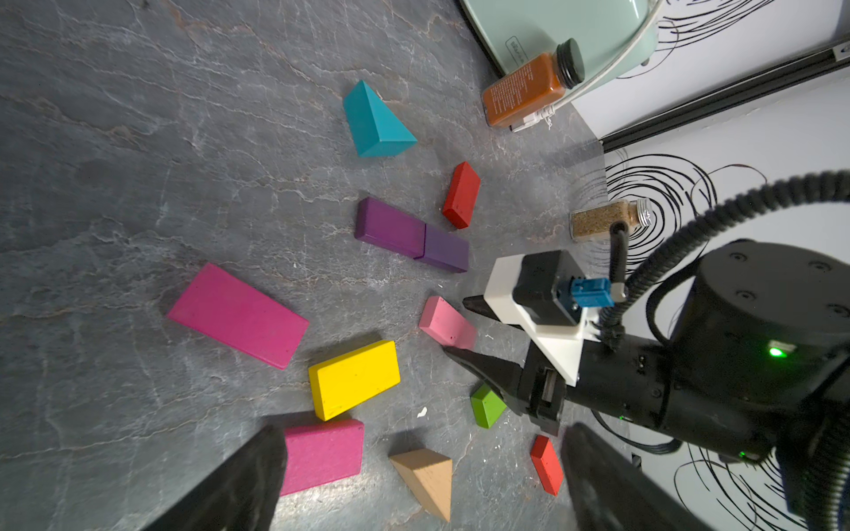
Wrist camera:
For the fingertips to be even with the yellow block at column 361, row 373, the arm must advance 85 mm.
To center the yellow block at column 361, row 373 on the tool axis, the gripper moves 40 mm to the left and 60 mm down.
